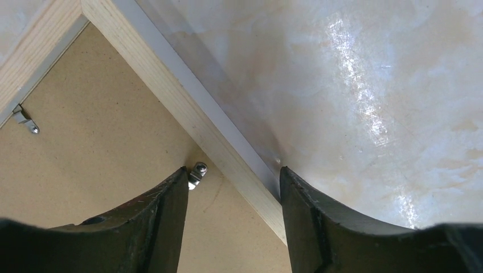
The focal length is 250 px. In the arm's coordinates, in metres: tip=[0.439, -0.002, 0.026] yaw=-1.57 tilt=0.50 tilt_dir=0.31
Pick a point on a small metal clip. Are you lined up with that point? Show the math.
Small metal clip: at (20, 116)
Going straight down, the gripper lands at: (235, 172)
Gap right in the picture ≈ -0.142 m
Gap up in the picture ≈ 0.026 m
Picture right, in the arm's axes = (cos(yaw), sin(yaw)) = (cos(-1.57), sin(-1.57)) = (0.001, -1.000)
Picture up, in the arm's axes = (-sin(yaw), cos(yaw)) = (1.000, 0.001)
Move = gap right × picture right + gap up × picture up = -0.142 × (0.001, -1.000) + 0.026 × (1.000, 0.001) = (0.026, 0.142) m
Goal = tip + move = (0.439, -0.002) + (0.026, 0.142) = (0.465, 0.140) m
Length of the move = √(0.026² + 0.142²) = 0.144 m
Lined up (within 0.02 m)? 0.144 ≥ 0.02, so no
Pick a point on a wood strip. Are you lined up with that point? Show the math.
Wood strip: at (59, 16)
Going straight down, the gripper lands at: (235, 172)
Gap right in the picture ≈ -0.096 m
Gap up in the picture ≈ 0.085 m
Picture right, in the arm's axes = (cos(yaw), sin(yaw)) = (cos(-1.57), sin(-1.57)) = (0.001, -1.000)
Picture up, in the arm's axes = (-sin(yaw), cos(yaw)) = (1.000, 0.001)
Move = gap right × picture right + gap up × picture up = -0.096 × (0.001, -1.000) + 0.085 × (1.000, 0.001) = (0.085, 0.096) m
Goal = tip + move = (0.439, -0.002) + (0.085, 0.096) = (0.524, 0.094) m
Length of the move = √(0.085² + 0.096²) = 0.128 m
Lined up (within 0.02 m)? 0.128 ≥ 0.02, so no
